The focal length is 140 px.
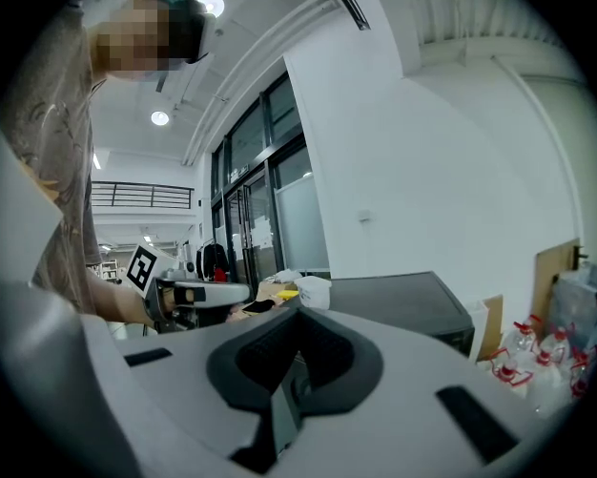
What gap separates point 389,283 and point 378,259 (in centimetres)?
53.3

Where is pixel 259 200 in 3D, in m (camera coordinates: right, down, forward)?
(-0.675, -0.667, 2.404)

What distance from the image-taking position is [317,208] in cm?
173.8

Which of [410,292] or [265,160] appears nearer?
[410,292]

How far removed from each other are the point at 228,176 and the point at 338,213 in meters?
3.19

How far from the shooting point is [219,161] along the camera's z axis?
361.2 centimetres

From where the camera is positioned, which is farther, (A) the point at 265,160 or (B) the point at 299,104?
(A) the point at 265,160

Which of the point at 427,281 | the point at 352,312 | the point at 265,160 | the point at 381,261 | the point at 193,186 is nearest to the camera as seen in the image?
the point at 352,312

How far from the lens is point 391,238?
0.95 meters

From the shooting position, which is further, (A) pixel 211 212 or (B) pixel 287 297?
(A) pixel 211 212

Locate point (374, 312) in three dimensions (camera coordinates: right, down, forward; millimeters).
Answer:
(207, 202, 343)

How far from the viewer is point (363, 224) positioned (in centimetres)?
107.6

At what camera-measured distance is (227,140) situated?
3284mm

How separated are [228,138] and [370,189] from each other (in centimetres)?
420.7

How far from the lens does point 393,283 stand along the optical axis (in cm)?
53.3

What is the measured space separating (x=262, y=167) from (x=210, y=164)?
9.223 feet

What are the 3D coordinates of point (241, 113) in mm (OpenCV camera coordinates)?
(-1448, -3214, 2789)

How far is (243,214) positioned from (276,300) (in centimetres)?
188.4

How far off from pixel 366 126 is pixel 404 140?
13.53 inches

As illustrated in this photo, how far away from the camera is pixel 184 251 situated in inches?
146.07

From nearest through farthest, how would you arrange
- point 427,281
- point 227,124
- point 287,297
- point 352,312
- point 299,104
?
point 352,312
point 427,281
point 287,297
point 299,104
point 227,124

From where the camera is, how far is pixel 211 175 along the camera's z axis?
148.73 inches

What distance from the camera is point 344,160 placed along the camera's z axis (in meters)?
1.11
